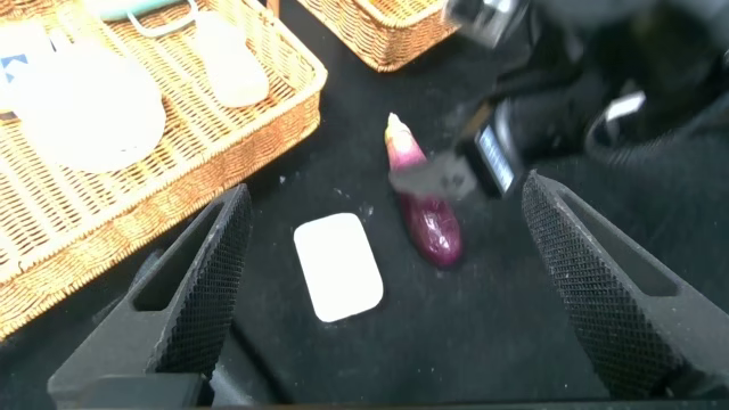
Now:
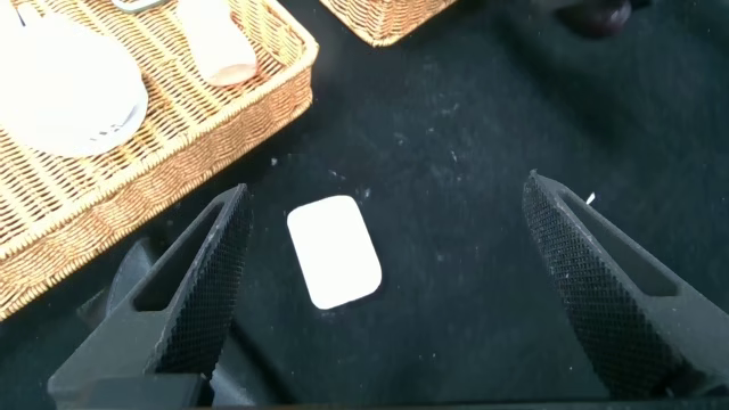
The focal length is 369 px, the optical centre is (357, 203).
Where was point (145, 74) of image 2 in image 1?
[163, 95]
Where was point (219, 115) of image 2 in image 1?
[232, 135]
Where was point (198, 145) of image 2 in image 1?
[213, 163]
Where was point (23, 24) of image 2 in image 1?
[54, 49]
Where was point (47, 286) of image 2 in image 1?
[65, 294]
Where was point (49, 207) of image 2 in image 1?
[70, 219]
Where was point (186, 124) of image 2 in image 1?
[200, 143]
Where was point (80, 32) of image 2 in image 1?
[107, 57]
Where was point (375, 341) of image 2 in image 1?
[375, 354]
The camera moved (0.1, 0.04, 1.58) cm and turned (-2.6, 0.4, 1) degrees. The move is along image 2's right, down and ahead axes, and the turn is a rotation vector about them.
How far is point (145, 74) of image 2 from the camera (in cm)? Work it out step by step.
Match in image 1: (163, 95)
Lens distortion: small
Without the rotation = (163, 95) rotated by (2.6, -0.4, -1) degrees = (155, 80)
Disparity in x = 155 - 145 = 10 px
Pixels from centre = 155 - 357 = -202 px
Depth = (focal length * move right - pixels from centre * move ahead) / disparity = (369 * 0.1 - (-202) * 1.58) / 10 = (36.9 - (-319.16)) / 10 = 356.06 / 10 = 35.6 cm
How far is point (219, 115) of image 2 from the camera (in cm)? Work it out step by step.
Match in image 1: (232, 135)
Lens distortion: small
Without the rotation = (232, 135) rotated by (2.6, -0.4, -1) degrees = (227, 120)
Disparity in x = 227 - 219 = 8 px, too small to triangulate
Estimated depth ≈ 27.3 cm
